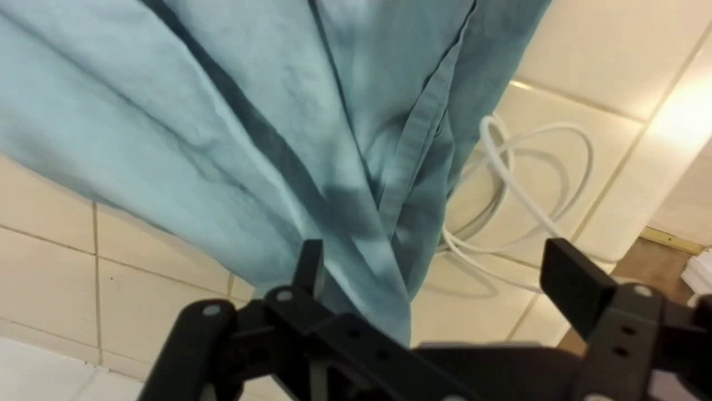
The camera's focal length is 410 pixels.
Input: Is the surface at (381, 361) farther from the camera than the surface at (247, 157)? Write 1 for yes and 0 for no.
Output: 0
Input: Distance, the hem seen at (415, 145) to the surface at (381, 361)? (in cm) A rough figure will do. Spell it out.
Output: sixteen centimetres
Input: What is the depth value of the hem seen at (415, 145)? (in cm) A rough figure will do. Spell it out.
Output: twenty-three centimetres
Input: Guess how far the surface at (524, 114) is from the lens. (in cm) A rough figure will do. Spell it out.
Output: twenty-four centimetres
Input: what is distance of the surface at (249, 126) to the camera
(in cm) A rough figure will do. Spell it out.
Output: twenty-three centimetres
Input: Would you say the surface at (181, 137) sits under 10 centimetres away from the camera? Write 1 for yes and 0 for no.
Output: 0
